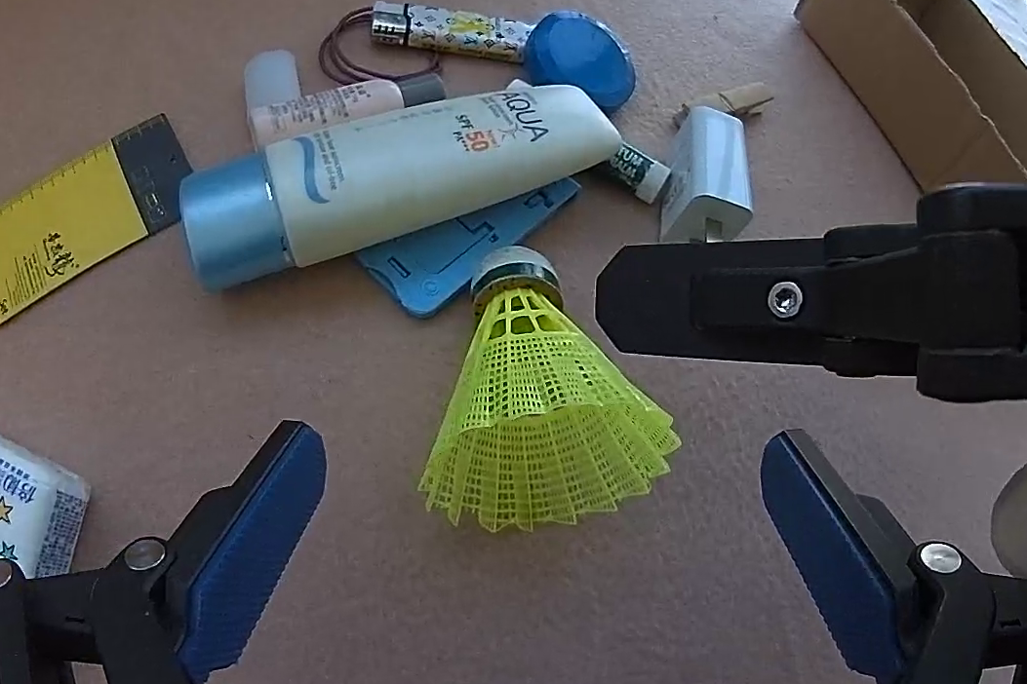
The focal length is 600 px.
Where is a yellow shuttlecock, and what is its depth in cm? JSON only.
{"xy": [540, 414], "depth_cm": 11.8}
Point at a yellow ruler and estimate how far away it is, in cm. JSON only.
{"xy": [52, 230], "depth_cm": 15.6}
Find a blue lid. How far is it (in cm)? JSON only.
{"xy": [579, 69], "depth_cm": 23.4}
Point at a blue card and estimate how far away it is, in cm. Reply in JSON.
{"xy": [463, 248], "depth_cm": 19.2}
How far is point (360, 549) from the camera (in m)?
0.141
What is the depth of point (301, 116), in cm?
18.6
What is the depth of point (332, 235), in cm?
16.1
